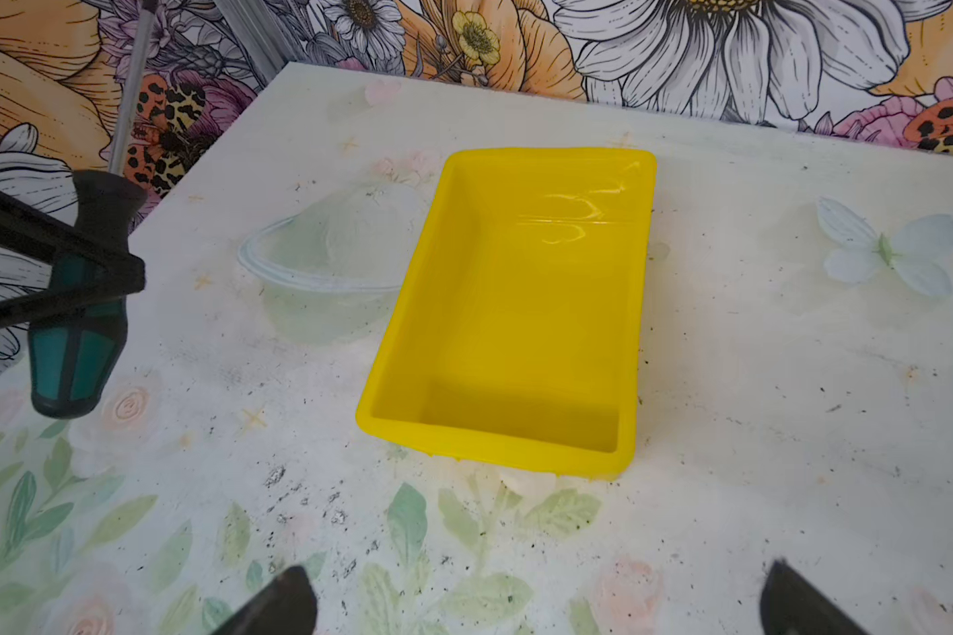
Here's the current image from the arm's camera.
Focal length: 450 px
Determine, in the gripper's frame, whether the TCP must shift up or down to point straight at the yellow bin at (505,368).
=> down
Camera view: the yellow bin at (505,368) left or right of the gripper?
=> left
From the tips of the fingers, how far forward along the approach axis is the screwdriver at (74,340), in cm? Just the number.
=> 11.5
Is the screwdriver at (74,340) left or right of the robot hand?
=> left
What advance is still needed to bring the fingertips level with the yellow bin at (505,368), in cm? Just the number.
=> 25.0
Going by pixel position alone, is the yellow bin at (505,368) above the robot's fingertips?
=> yes
